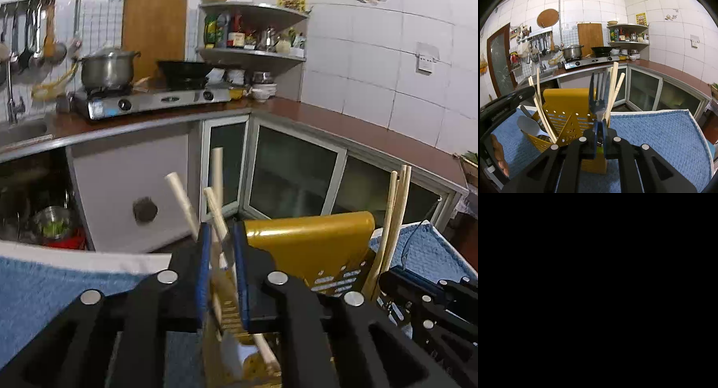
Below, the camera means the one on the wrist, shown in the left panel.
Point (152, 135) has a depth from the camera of 98.0 cm.
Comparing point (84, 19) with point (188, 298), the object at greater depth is point (84, 19).
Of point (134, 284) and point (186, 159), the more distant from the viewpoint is point (186, 159).
